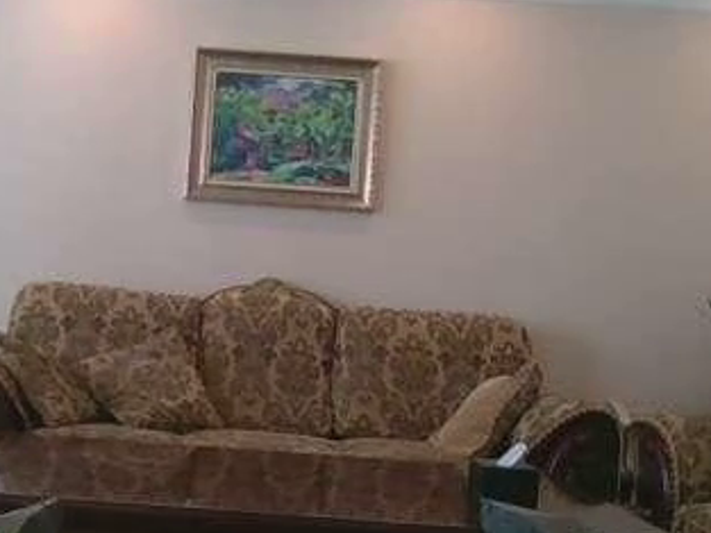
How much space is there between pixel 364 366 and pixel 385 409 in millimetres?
181

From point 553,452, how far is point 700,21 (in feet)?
7.031

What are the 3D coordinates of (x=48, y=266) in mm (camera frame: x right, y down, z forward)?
(-1296, -1, 3649)

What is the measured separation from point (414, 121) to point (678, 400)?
1567mm

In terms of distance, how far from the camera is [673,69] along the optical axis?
13.125 ft

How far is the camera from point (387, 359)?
3454mm

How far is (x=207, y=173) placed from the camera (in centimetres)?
374.2

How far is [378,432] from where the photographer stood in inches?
132.93

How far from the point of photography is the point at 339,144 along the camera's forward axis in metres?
3.809

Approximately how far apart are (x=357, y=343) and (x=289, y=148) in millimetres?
901

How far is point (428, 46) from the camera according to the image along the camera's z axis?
3885 mm

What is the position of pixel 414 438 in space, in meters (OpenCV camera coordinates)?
(0.215, 0.651, 3.377)

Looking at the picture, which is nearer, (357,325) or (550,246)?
(357,325)

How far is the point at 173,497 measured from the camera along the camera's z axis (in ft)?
5.583

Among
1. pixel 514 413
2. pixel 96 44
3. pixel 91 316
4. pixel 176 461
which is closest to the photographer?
pixel 176 461

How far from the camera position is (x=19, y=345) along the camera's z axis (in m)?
2.924

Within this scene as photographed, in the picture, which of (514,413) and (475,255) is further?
(475,255)

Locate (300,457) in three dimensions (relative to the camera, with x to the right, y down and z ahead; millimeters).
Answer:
(-150, 520, 2405)

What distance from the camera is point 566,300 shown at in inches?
152.40

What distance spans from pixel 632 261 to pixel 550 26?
1.052 m

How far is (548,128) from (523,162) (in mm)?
179

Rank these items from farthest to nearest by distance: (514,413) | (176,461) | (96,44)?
(96,44), (514,413), (176,461)
